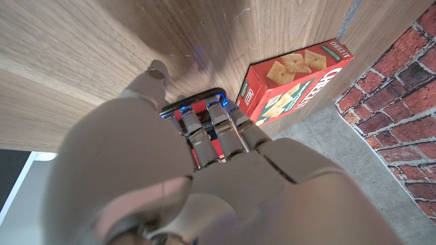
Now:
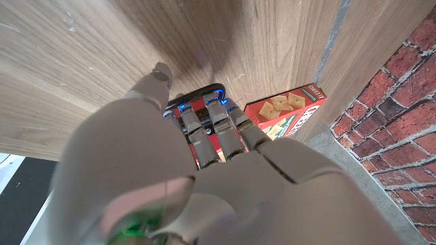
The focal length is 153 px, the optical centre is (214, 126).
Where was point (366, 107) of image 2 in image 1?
[382, 77]
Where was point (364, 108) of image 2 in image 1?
[379, 78]
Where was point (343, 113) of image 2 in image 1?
[353, 85]
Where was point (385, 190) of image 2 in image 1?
[388, 166]
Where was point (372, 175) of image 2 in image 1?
[376, 151]
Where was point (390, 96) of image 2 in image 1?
[416, 61]
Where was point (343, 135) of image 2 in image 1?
[349, 110]
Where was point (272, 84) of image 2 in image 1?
[286, 33]
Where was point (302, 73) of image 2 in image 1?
[327, 20]
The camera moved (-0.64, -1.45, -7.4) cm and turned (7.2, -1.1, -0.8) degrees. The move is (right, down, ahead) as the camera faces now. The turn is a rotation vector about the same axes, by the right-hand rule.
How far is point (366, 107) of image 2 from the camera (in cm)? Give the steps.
Same point in image 1: (382, 77)
Lens distortion: small
With the camera's turn undone = (382, 77) rotated by (-7.2, 1.1, 0.8) degrees = (384, 99)
Disparity in x = 384 − 366 = 18 px
Pixels from centre = 384 − 214 = 170 px
Depth = (focal length × move right − pixels from centre × move ahead) ÷ disparity = (153 × (-0.64) − 170 × (-7.4)) ÷ 18 = (-97.92 − (-1258)) ÷ 18 = 1160.08 ÷ 18 = 64.4 cm
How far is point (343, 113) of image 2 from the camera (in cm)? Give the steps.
Same point in image 1: (353, 85)
Lens distortion: small
With the camera's turn undone = (353, 85) rotated by (-7.2, 1.1, 0.8) degrees = (355, 106)
Disparity in x = 355 − 343 = 12 px
Pixels from centre = 355 − 214 = 141 px
Depth = (focal length × move right − pixels from centre × move ahead) ÷ disparity = (153 × (-0.64) − 141 × (-7.4)) ÷ 12 = (-97.92 − (-1043.4)) ÷ 12 = 945.48 ÷ 12 = 78.8 cm
